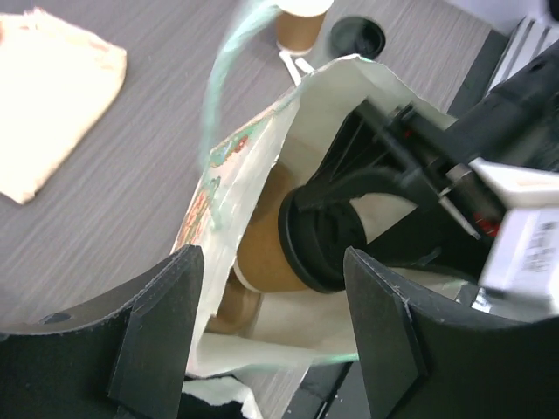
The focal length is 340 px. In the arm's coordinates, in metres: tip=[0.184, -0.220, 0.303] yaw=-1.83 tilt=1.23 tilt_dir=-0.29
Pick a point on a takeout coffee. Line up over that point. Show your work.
Takeout coffee: pixel (300, 22)
Spot straight below the gripper: (259, 301)
Gap right in the picture ≈ 0.051 m
Gap up in the picture ≈ 0.380 m
Picture right, in the arm's axes = (cos(yaw), sin(yaw)) = (cos(-1.83), sin(-1.83)) = (-0.256, -0.967)
Picture up, in the arm's axes = (-sin(yaw), cos(yaw)) = (0.967, -0.256)
Move = gap right · picture right + gap up · picture up = 0.051 · (-0.256, -0.967) + 0.380 · (0.967, -0.256) = (0.354, -0.147) m
Goal = tip + move = (0.184, -0.220) + (0.354, -0.147) = (0.538, -0.367) m
Distance to move = √(0.354² + (-0.147)²) = 0.383 m
Lined up before moving (within 0.02 m)? 0.383 ≥ 0.02, so no
